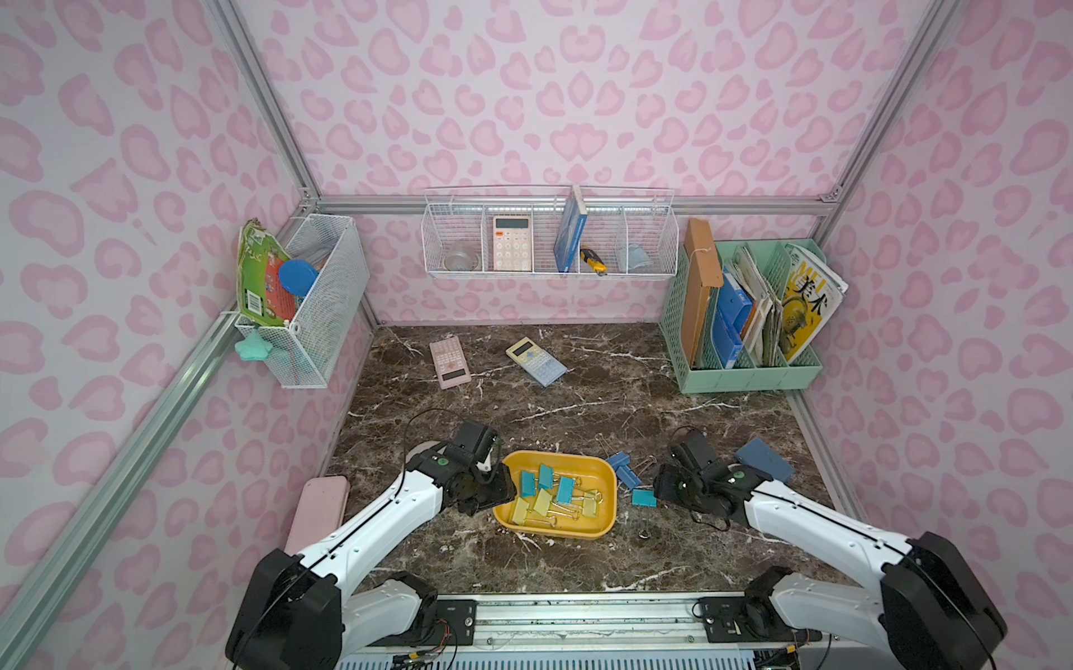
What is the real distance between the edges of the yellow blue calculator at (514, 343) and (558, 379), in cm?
17.0
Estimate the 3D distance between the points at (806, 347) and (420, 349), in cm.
101.5
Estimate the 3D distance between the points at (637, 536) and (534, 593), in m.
0.23
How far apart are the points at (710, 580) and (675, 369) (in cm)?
51.0
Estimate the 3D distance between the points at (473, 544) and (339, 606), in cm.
44.6
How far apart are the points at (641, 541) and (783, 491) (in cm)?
35.3
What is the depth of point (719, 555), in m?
0.82
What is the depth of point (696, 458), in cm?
67.3
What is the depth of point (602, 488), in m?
0.90
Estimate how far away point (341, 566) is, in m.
0.44
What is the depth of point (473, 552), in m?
0.83
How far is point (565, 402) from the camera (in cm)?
105.4
